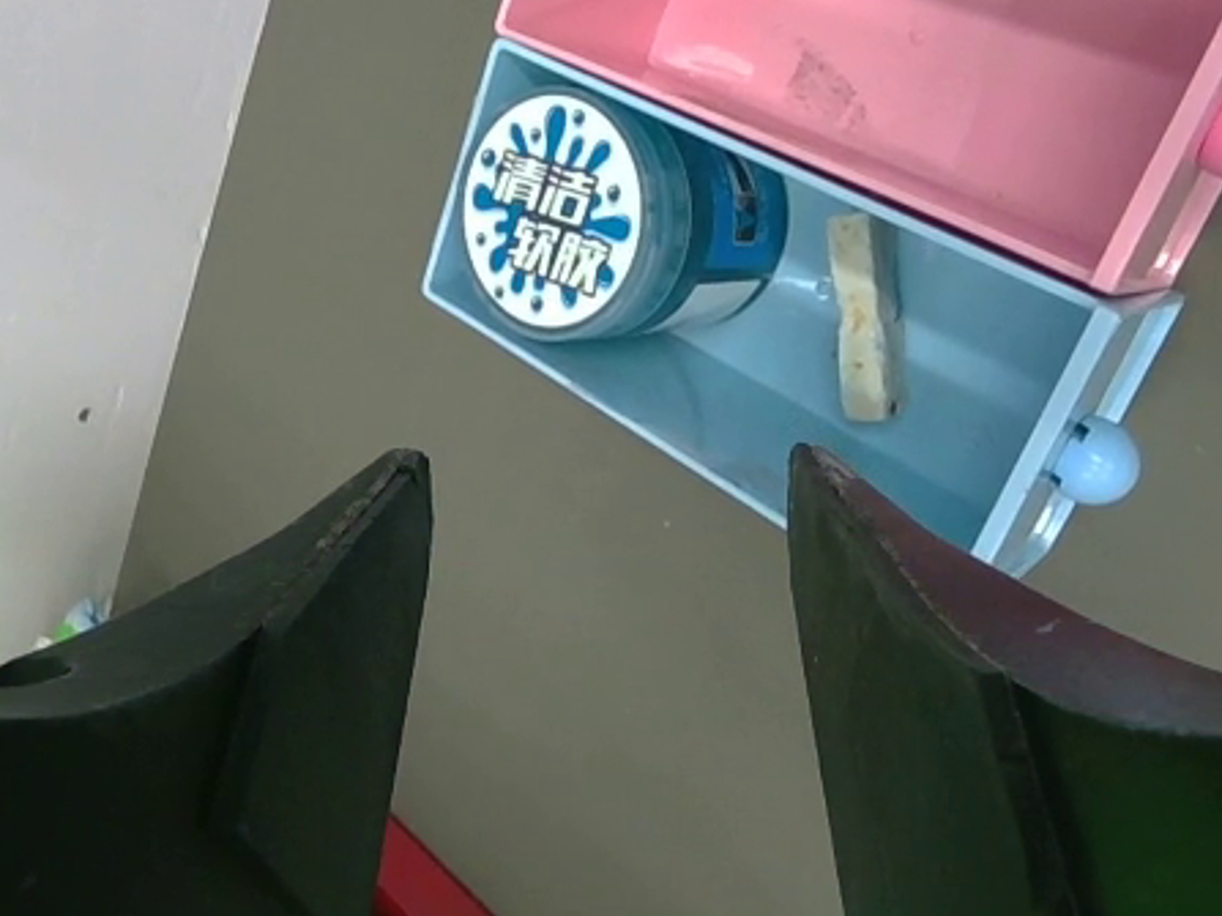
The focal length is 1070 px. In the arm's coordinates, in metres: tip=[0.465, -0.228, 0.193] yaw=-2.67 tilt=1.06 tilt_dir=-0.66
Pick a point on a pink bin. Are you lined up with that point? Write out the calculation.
Pink bin: pixel (1015, 34)
Where the gripper would land if it went straight down: (990, 429)
Gap right in the picture ≈ 0.011 m
Gap up in the picture ≈ 0.101 m
Picture right, in the arm's axes = (cos(yaw), sin(yaw)) = (cos(-2.67), sin(-2.67)) = (-0.891, -0.454)
Picture up, in the arm's axes = (-sin(yaw), cos(yaw)) = (0.454, -0.891)
Move = gap right * picture right + gap up * picture up = 0.011 * (-0.891, -0.454) + 0.101 * (0.454, -0.891) = (0.036, -0.095) m
New position = tip + move = (0.465, -0.228) + (0.036, -0.095) = (0.501, -0.323) m
Length of the move = sqrt(0.036^2 + (-0.095)^2) = 0.102 m
Lined up (within 0.02 m)? 0.102 >= 0.02, so no
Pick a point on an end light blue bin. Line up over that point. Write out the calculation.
End light blue bin: pixel (1023, 365)
Where the gripper would land if it went straight down: (990, 429)
Gap right in the picture ≈ 0.010 m
Gap up in the picture ≈ 0.016 m
Picture right, in the arm's axes = (cos(yaw), sin(yaw)) = (cos(-2.67), sin(-2.67)) = (-0.891, -0.454)
Picture up, in the arm's axes = (-sin(yaw), cos(yaw)) = (0.454, -0.891)
Move = gap right * picture right + gap up * picture up = 0.010 * (-0.891, -0.454) + 0.016 * (0.454, -0.891) = (-0.002, -0.019) m
New position = tip + move = (0.465, -0.228) + (-0.002, -0.019) = (0.463, -0.247) m
Length of the move = sqrt((-0.002)^2 + (-0.019)^2) = 0.019 m
Already lined up (within 0.02 m)? 0.019 < 0.02, so yes
